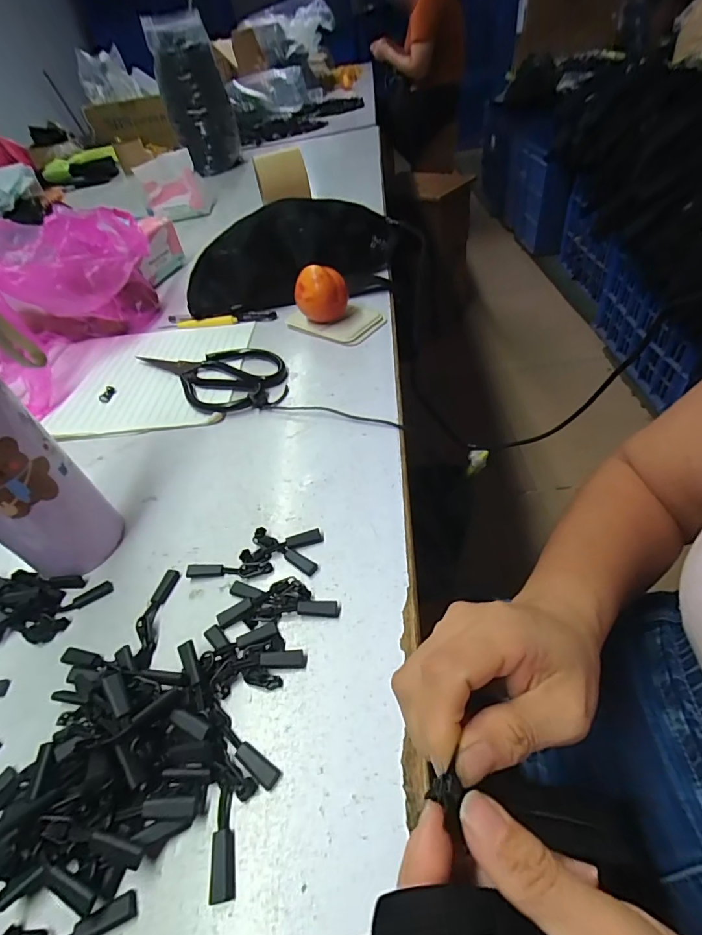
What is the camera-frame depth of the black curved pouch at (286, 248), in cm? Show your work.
Edges: (193, 265), (421, 239)
True size across the line of sight ~ 28.8 cm
Size in pixels = sqrt((421 - 193)**2 + (265 - 239)**2) = 229 px
Focal length ~ 440 px
Depth = focal length * true size / size in pixels = 440 * 28.8 / 229 = 55.3 cm
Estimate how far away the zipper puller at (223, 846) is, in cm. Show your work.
Edges: (222, 787), (222, 904)
True size across the line of sight ~ 5.2 cm
Size in pixels = 904 - 787 = 117 px
Depth = focal length * true size / size in pixels = 440 * 5.2 / 117 = 19.6 cm
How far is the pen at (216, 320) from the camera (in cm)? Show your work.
Edges: (168, 323), (277, 317)
True size across the line of sight ~ 13.5 cm
Size in pixels = sqrt((277 - 168)**2 + (323 - 317)**2) = 109 px
Depth = focal length * true size / size in pixels = 440 * 13.5 / 109 = 54.5 cm
